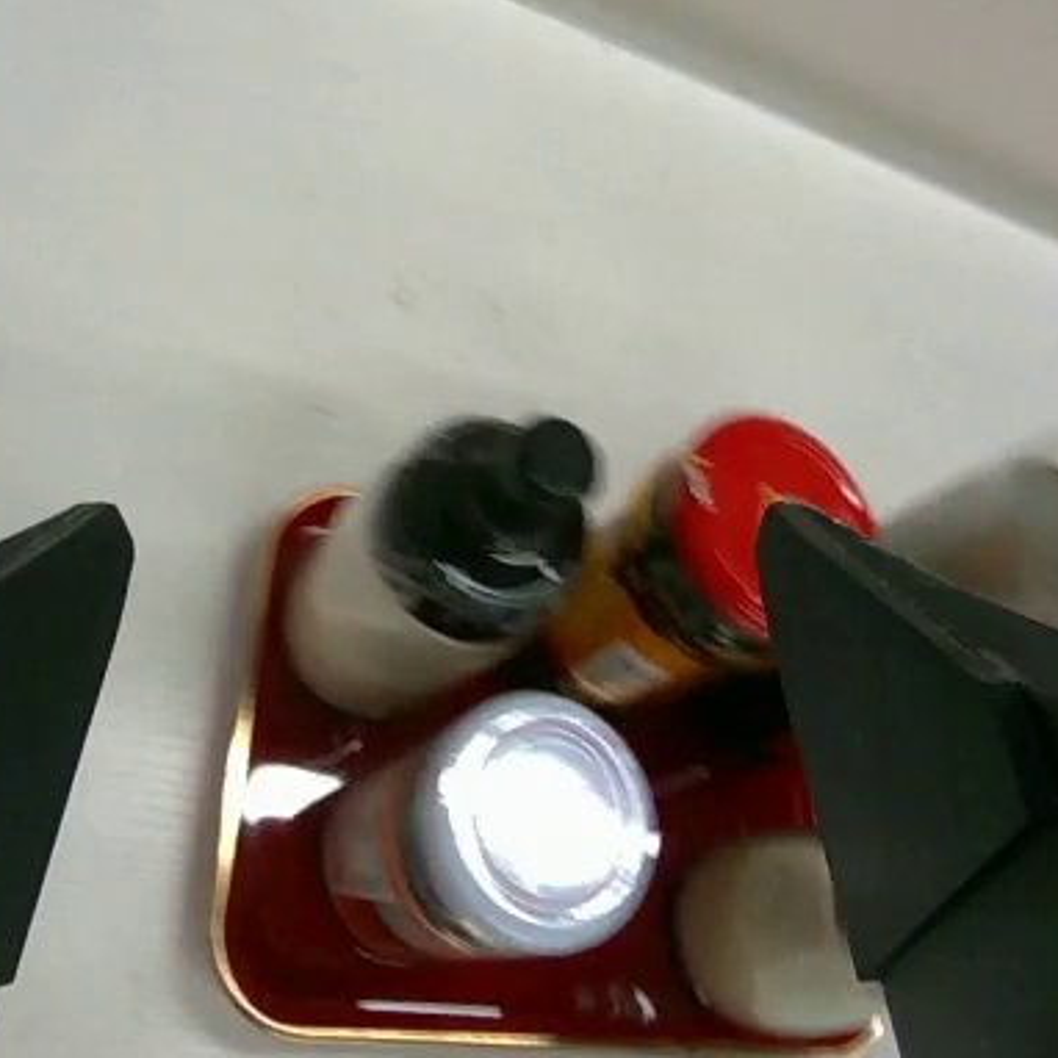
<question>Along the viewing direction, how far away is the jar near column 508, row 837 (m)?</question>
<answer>Looks like 0.258 meters.</answer>
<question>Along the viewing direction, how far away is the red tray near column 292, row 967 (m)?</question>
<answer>Looks like 0.314 meters.</answer>
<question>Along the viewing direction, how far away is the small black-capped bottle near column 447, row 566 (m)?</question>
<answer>Looks like 0.270 meters.</answer>
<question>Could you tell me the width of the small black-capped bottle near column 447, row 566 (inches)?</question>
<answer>I'd say 2.2 inches.</answer>
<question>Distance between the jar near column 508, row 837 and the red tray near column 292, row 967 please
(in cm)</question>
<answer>Roughly 10.3 centimeters in a straight line.</answer>
